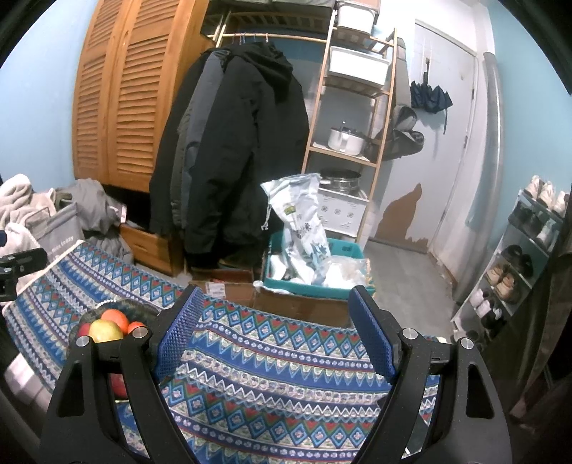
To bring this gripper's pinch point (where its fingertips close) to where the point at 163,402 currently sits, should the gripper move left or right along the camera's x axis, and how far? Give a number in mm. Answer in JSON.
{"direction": "left", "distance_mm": 33}

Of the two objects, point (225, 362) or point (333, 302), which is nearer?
point (225, 362)

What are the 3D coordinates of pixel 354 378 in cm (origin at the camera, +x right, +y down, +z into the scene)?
(16.1, 30.4, 36.1)

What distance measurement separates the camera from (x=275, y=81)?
2.154 feet

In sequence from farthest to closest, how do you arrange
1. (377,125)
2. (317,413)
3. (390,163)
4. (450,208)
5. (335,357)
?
(450,208) → (390,163) → (377,125) → (335,357) → (317,413)

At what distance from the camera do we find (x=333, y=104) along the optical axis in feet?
3.093

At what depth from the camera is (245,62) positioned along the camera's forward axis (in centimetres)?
55.9

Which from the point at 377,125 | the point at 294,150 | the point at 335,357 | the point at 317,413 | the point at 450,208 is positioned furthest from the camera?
the point at 450,208

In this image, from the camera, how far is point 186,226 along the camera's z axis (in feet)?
2.261

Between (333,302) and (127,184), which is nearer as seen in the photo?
(333,302)

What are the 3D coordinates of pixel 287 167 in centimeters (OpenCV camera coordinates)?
(4.0, -22.3, 76.1)

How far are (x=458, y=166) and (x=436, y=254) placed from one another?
807 mm

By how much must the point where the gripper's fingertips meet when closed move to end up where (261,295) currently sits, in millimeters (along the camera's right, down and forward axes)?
(-48, 161, 527)

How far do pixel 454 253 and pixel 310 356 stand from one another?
1698 mm

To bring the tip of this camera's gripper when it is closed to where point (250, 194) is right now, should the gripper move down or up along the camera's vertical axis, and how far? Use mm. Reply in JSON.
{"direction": "up", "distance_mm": 156}

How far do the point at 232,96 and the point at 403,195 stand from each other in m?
1.496

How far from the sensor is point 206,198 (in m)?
0.636

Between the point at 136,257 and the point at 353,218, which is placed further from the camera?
the point at 136,257

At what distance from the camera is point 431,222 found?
1578mm

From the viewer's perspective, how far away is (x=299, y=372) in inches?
14.48

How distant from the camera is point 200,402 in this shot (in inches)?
10.35

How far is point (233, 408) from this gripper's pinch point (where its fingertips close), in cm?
30.8

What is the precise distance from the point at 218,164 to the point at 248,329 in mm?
459

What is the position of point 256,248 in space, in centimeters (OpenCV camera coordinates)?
(-7.3, 6.4, 79.8)

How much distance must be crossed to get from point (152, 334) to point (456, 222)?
2.016 m

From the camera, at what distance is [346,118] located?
962 mm

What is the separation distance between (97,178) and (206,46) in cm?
81.2
